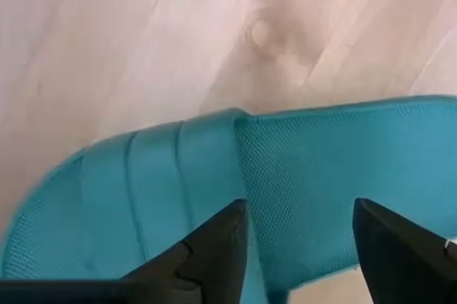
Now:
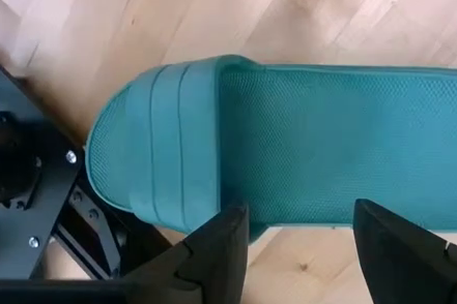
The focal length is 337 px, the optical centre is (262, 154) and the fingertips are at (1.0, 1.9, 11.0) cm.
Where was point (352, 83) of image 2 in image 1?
[348, 121]
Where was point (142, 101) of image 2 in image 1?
[112, 174]
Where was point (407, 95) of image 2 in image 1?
[393, 125]
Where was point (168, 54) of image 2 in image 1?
[103, 122]
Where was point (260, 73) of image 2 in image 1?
[254, 125]
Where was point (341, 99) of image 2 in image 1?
[341, 138]
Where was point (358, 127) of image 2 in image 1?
[361, 162]
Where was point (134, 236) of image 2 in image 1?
out of view
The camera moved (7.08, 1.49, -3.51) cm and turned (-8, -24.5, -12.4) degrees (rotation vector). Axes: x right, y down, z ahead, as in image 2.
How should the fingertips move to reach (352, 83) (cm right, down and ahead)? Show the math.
Same point in image 1: (348, 121)
Lens distortion: small
With the camera's turn undone = (348, 121) rotated by (8, 24.5, 12.4) degrees = (550, 101)
Parallax in x = 550 - 352 = 198 px
Pixels from centre = 550 - 262 = 288 px
Depth = (focal length · move right - pixels from centre · move ahead) / parallax = (337 · 7.08 - 288 · (-3.51)) / 198 = (2385.96 - (-1010.88)) / 198 = 3396.84 / 198 = 17.2 cm
Right of the camera = (x - centre x) · depth / focal length = (352 - 262) · 17.2 / 337 = 4.6 cm
Down from the camera = (y - centre y) · depth / focal length = (83 - 154) · 17.2 / 337 = -3.6 cm
Offset = (right, down, depth) - fingertips = (4.6, -3.6, 17.2) - (1.0, 1.9, 11.0) = (3.6, -5.5, 6.2) cm
Is that point where the fingertips would close? no
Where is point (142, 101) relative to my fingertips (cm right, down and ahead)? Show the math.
Same point in image 1: (112, 174)
Lens distortion: small
With the camera's turn undone = (112, 174) rotated by (8, 24.5, 12.4) degrees = (268, 112)
Parallax in x = 268 - 142 = 126 px
Pixels from centre = 268 - 262 = 6 px
Depth = (focal length · move right - pixels from centre · move ahead) / parallax = (337 · 7.08 - 6 · (-3.51)) / 126 = (2385.96 - (-21.06)) / 126 = 2407.02 / 126 = 19.1 cm
Right of the camera = (x - centre x) · depth / focal length = (142 - 262) · 19.1 / 337 = -6.8 cm
Down from the camera = (y - centre y) · depth / focal length = (101 - 154) · 19.1 / 337 = -3.0 cm
Offset = (right, down, depth) - fingertips = (-6.8, -3.0, 19.1) - (1.0, 1.9, 11.0) = (-7.8, -4.9, 8.1) cm
Is that point where the fingertips would close? no
